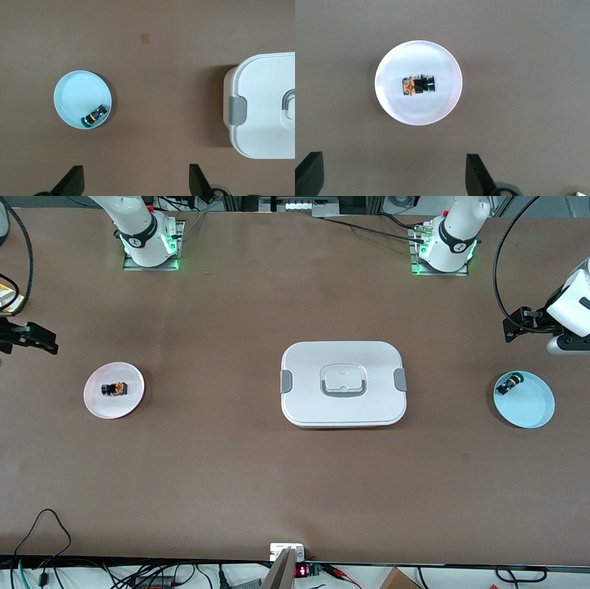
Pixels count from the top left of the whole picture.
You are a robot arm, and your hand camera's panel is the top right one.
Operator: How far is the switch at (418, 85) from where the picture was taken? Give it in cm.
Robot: Around 50.1cm
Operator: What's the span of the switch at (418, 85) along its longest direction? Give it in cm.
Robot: Around 6.6cm
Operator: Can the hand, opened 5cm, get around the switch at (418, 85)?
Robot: Yep
